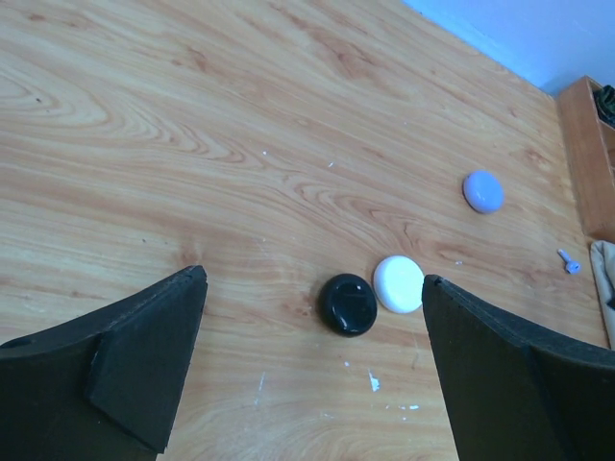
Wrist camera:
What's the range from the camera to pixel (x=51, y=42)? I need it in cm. About 26.8 cm.
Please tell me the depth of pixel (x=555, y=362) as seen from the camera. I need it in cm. Close to 6.7 cm.
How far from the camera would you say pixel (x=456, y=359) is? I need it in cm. Around 11.1 cm.
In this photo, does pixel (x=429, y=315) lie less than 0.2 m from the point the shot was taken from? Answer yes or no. yes
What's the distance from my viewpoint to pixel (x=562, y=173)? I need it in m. 0.545 m, roughly.
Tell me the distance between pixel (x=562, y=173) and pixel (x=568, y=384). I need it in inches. Just about 23.3 in.
